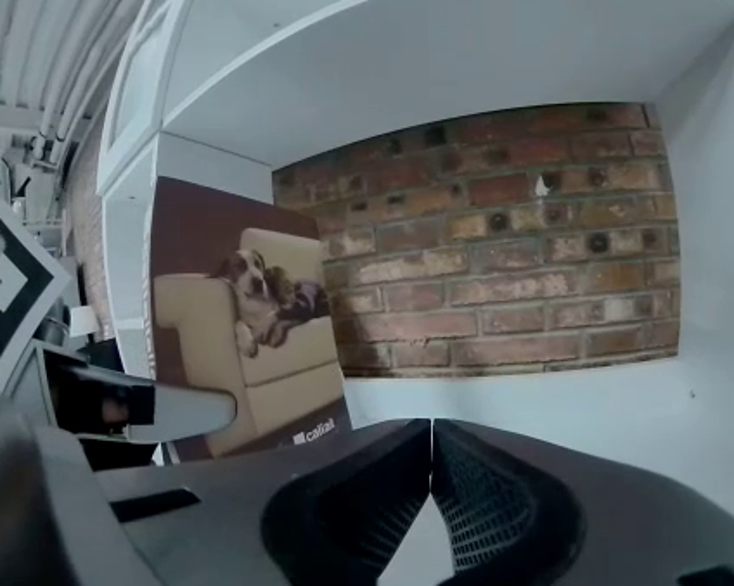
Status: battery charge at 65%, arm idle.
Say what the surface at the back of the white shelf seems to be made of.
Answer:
Brick and mortar.
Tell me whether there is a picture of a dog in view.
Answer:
Yes, a dog is pictured lying on a couch.
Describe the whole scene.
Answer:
A dark gripper reaches toward a white shelf unit with a brick surface visible behind it. On the left of the shelf stands a brown cover or box printed with a picture of a dog on a cream couch. Further left, part of a room with pipes along the ceiling can be seen.
Which is further off, point (x=572, y=184) or point (x=291, y=154)?
Answer:
point (x=291, y=154)
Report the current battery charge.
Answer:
65%.
does the brick wall at (x=480, y=237) exceed 8 inches in distance from the camera
Answer:
yes
